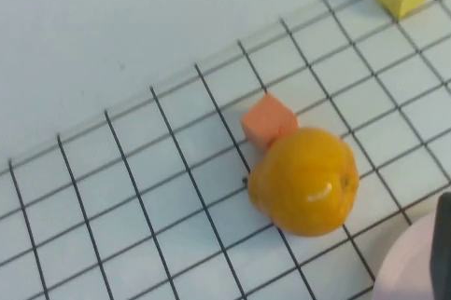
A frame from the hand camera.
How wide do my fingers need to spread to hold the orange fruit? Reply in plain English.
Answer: Probably around 0.074 m.
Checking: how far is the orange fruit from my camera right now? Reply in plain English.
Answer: About 0.402 m from the camera.
